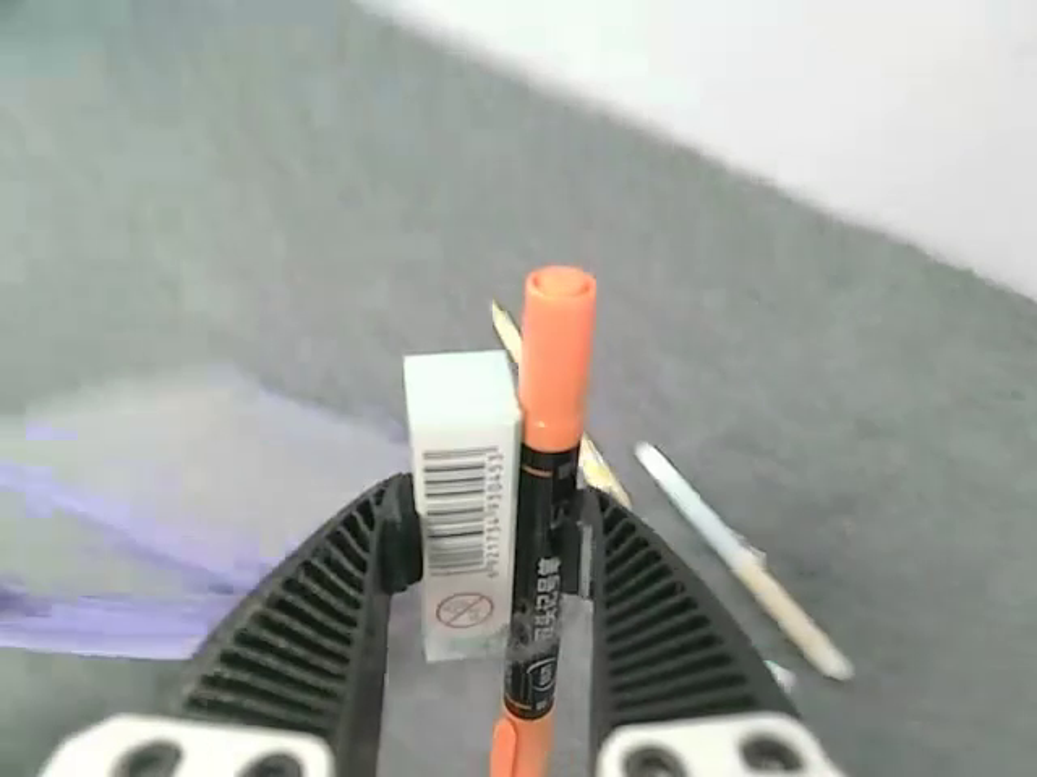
Query: How far does the camera sit from the orange marker in mm?
Result: ~111 millimeters
Query: Tell me which of the white eraser and the white pen is more distant from the lens.
Result: the white pen
Query: Estimate the white eraser's real width, not how big it looks in the image. Report lengths in mm.
Result: ~17 millimeters
